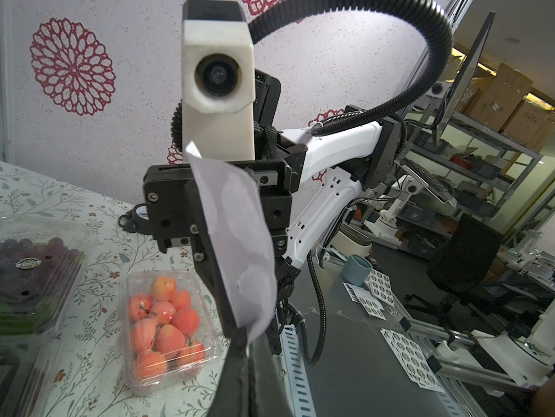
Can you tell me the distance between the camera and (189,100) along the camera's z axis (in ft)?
0.35

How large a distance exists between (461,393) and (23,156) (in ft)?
4.26

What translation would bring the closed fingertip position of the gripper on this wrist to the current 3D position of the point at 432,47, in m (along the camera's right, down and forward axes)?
(0.086, -0.124, 0.027)

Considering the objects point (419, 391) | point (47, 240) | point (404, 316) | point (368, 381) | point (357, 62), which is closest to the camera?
point (47, 240)

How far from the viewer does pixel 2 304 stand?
9.33 inches

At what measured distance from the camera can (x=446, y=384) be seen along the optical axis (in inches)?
23.92

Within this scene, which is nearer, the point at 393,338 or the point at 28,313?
the point at 28,313

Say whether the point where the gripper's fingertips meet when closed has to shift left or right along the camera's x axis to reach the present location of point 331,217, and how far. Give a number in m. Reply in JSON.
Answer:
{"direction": "right", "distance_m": 0.106}

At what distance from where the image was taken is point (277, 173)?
0.15 metres

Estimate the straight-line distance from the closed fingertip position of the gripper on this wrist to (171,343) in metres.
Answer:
0.30

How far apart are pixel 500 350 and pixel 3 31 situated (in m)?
1.55

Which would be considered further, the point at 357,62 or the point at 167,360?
the point at 357,62

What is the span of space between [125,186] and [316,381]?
695 millimetres

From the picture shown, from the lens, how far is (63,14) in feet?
1.64

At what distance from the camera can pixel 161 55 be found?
56.2 centimetres

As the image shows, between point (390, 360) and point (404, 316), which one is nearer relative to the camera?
point (390, 360)

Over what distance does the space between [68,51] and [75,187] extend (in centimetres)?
32.4

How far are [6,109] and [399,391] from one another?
1.14 m

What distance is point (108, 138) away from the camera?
0.62 metres

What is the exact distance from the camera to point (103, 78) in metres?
0.56

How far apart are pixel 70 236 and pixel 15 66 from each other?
0.47 meters

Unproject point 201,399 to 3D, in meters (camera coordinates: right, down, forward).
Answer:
(-0.112, 0.259, 0.330)

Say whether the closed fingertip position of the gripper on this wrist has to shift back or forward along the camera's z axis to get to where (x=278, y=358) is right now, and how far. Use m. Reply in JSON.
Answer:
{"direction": "back", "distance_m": 0.020}

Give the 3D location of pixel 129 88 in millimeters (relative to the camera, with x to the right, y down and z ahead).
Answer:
(-396, -300, 580)

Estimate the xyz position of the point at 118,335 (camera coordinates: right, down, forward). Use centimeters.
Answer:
(-25.4, 18.8, 34.6)

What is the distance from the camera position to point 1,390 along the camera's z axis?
19.1 cm

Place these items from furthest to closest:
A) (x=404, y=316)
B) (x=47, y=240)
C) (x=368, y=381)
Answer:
(x=404, y=316) → (x=368, y=381) → (x=47, y=240)
